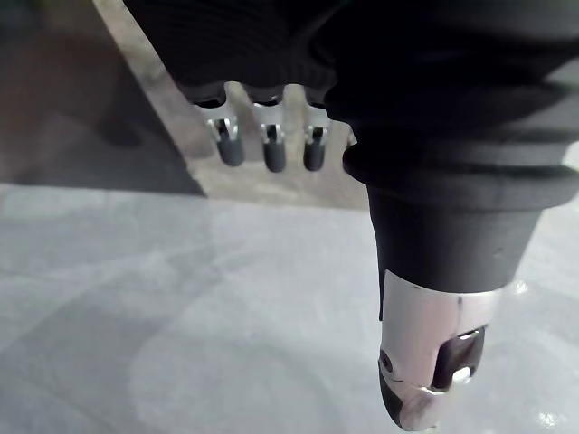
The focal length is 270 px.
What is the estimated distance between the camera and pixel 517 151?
4.4cm

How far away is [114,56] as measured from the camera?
0.16 metres

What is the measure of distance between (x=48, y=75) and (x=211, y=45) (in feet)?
0.63

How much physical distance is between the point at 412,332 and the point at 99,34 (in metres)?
0.21

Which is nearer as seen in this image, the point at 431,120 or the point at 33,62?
the point at 431,120

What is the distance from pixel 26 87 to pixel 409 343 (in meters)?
0.28

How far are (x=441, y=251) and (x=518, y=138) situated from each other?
0.077 ft

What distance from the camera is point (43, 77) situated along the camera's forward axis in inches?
7.22

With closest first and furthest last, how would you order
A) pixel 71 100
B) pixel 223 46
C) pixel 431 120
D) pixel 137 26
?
pixel 431 120
pixel 223 46
pixel 137 26
pixel 71 100

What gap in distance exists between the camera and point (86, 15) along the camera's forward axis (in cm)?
15.0

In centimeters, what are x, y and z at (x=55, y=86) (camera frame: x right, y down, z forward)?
(-16.7, -9.6, 18.7)

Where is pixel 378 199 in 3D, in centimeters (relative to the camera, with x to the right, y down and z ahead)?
(1.8, -0.6, 6.2)

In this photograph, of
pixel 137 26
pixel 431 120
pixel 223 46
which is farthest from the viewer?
pixel 137 26

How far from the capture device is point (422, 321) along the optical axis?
0.214 ft

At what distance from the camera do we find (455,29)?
39 mm

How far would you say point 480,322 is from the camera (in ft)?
0.21

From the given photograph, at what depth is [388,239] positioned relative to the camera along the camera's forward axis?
6.4 cm

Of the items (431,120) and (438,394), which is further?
(438,394)

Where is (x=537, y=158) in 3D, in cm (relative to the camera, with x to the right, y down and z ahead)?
(3.9, -1.1, 4.5)

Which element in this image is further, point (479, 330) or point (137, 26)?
point (137, 26)

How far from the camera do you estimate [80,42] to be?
16.0 cm

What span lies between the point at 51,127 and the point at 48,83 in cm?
4.3
